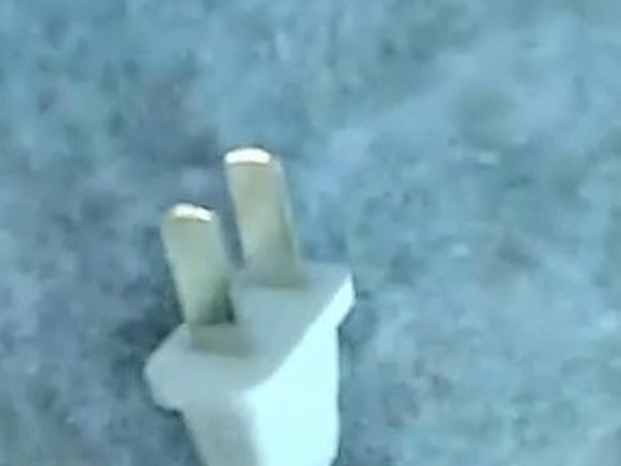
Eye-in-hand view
**Tell me how far it is between the point at [484, 46] and the point at [488, 341].
Options: 17 millimeters | 9 millimeters | 34 millimeters**
34 millimeters

**I'd like the distance from the camera to the point at [484, 46].
Options: 178 millimeters | 60 millimeters | 104 millimeters**
104 millimeters

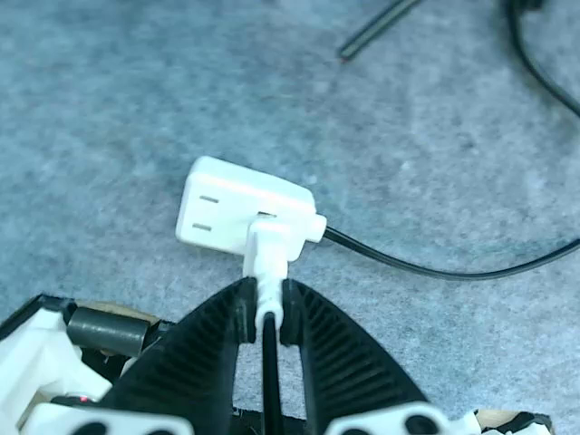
**Tell me how far it is between the point at [274, 71] and the point at [165, 102].
Options: 74 millimeters | 40 millimeters**
40 millimeters

**I'd like the distance from the camera to the point at [9, 114].
Options: 72 millimeters | 145 millimeters | 102 millimeters**
145 millimeters

